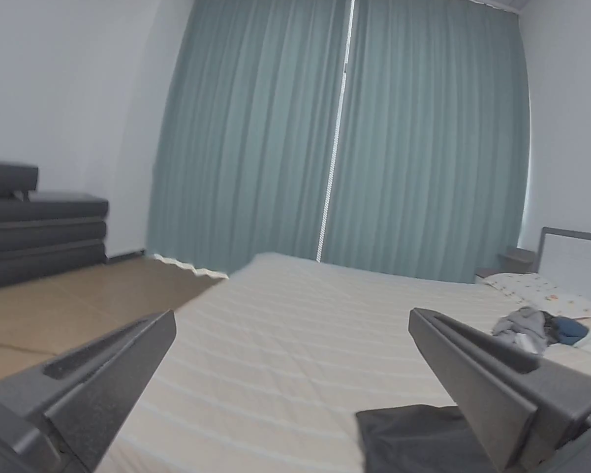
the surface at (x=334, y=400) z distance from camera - 523mm
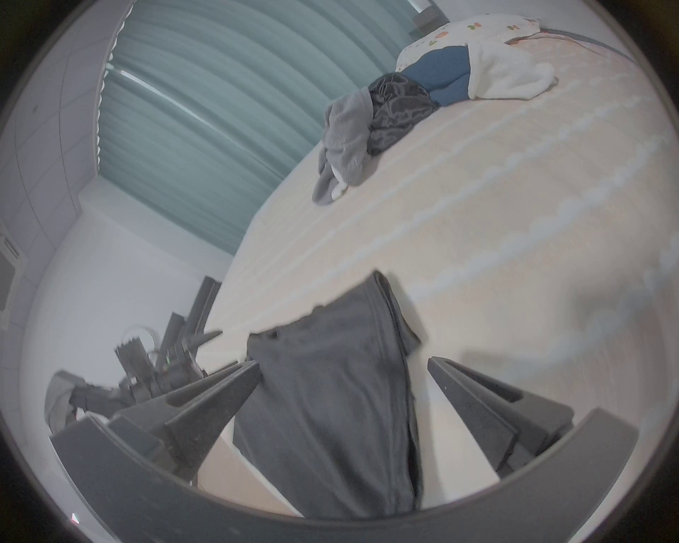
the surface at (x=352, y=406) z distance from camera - 125mm
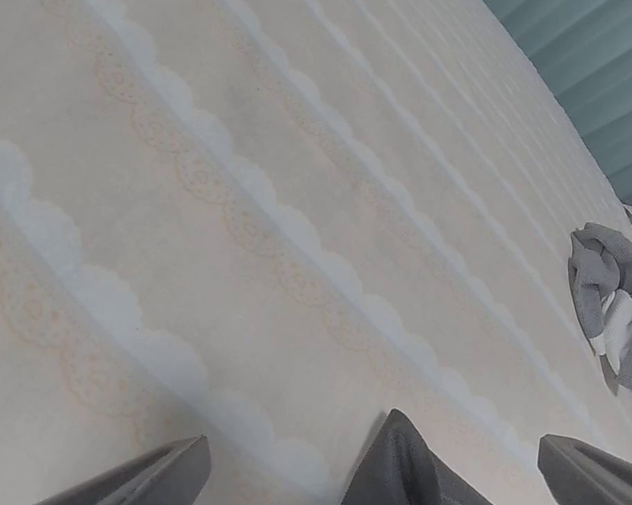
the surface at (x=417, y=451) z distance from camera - 126mm
